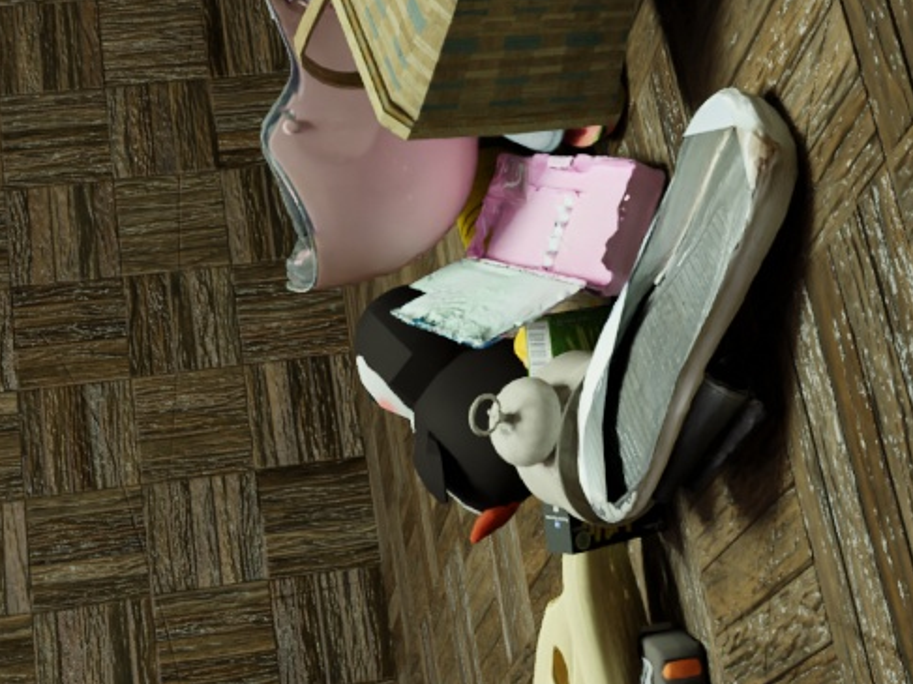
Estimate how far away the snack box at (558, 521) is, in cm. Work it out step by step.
Opposite edges: (548, 315), (612, 544)
Physical size parallel to the image plane ≈ 15.0 cm
Size in pixels = sqrt((612 - 548)^2 + (544 - 315)^2) = 238 px
Focal length ≈ 1720 px
Depth = focal length * physical size / size in pixels = 1720 * 15.0 / 238 = 108.4 cm
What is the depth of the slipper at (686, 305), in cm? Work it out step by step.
Opposite edges: (765, 101), (593, 512)
Physical size parallel to the image plane ≈ 23.0 cm
Size in pixels = sqrt((765 - 593)^2 + (512 - 101)^2) = 446 px
Depth = focal length * physical size / size in pixels = 1720 * 23.0 / 446 = 88.7 cm
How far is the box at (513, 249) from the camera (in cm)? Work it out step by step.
Opposite edges: (606, 156), (473, 347)
Physical size parallel to the image plane ≈ 15.0 cm
Size in pixels = sqrt((606 - 473)^2 + (347 - 156)^2) = 233 px
Depth = focal length * physical size / size in pixels = 1720 * 15.0 / 233 = 110.7 cm
